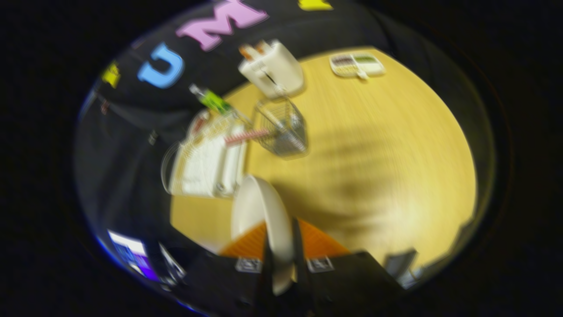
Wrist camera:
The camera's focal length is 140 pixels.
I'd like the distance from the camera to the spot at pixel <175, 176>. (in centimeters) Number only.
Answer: 47.7
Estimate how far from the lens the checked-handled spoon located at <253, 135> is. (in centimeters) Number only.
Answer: 21.7
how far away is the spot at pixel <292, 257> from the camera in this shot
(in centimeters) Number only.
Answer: 8.8
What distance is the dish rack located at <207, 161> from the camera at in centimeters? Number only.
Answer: 46.1
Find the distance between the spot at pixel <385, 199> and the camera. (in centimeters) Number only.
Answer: 17.8
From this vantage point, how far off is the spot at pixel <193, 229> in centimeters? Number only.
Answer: 41.4
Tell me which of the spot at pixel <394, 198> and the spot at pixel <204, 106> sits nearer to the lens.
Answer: spot at pixel <394, 198>
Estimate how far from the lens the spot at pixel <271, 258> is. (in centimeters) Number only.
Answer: 7.8
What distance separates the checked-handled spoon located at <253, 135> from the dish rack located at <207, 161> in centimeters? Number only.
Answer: 33.6
